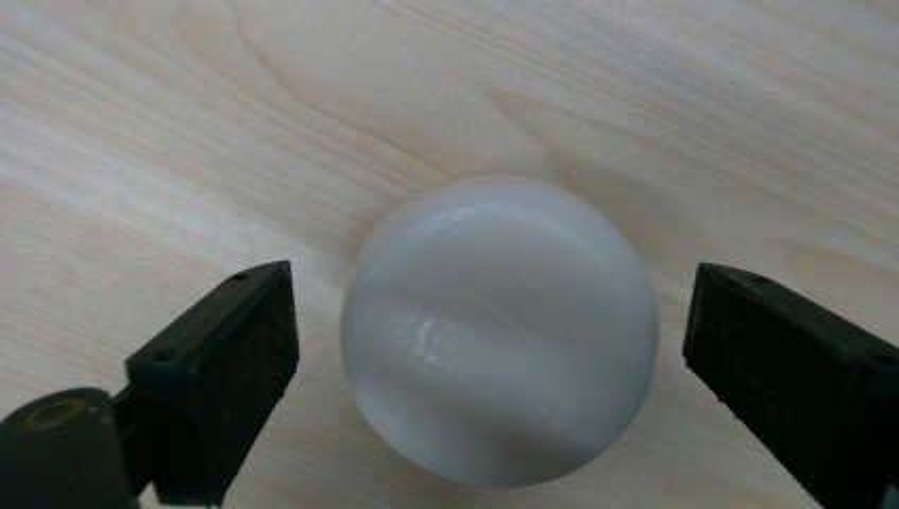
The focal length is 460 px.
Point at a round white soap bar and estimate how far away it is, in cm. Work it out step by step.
Location: (501, 323)
Edges: (342, 330), (656, 330)
Apparent size = 656 - 342 = 314 px
True size: about 5.8 cm
Distance from the camera = focal length * true size / apparent size = 460 * 5.8 / 314 = 8.5 cm
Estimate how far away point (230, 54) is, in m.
0.114
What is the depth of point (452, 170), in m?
0.119
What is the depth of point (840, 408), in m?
0.062
